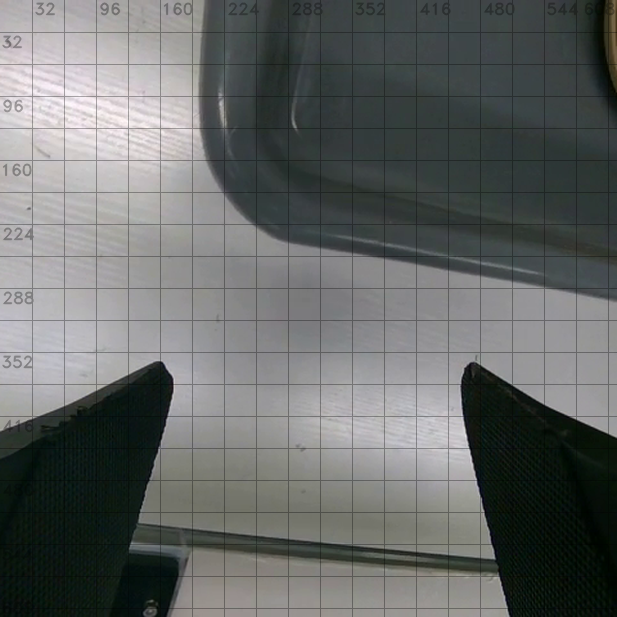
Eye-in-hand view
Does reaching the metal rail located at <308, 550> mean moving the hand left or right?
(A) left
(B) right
(A) left
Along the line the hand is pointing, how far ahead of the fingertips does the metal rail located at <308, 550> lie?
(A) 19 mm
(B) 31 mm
(B) 31 mm
